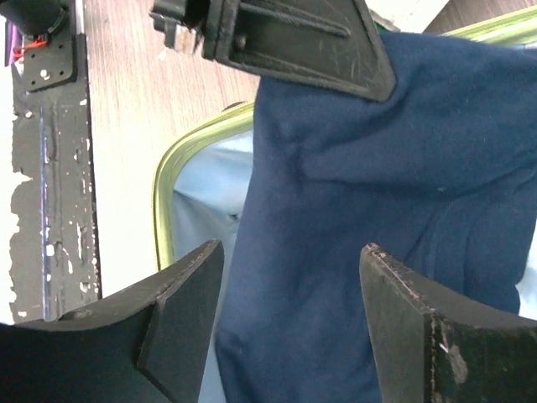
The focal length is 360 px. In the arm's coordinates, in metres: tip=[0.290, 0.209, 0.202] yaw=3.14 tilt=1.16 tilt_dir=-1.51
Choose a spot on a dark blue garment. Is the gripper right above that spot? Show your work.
Dark blue garment: pixel (487, 91)
Spot straight below the gripper: (321, 282)
Gap right in the image ≈ 0.097 m
Gap up in the image ≈ 0.079 m
Image right, in the arm's axes = (cos(yaw), sin(yaw)) = (cos(3.14), sin(3.14)) = (-1.000, 0.002)
Image up, in the arm's axes = (-sin(yaw), cos(yaw)) = (-0.002, -1.000)
Move = gap right * image right + gap up * image up = 0.097 * (-1.000, 0.002) + 0.079 * (-0.002, -1.000) = (-0.097, -0.079) m
New position = tip + move = (0.290, 0.209) + (-0.097, -0.079) = (0.193, 0.130) m
Length of the move = sqrt((-0.097)^2 + (-0.079)^2) = 0.125 m
Lined up (within 0.02 m)? 0.125 >= 0.02, so no
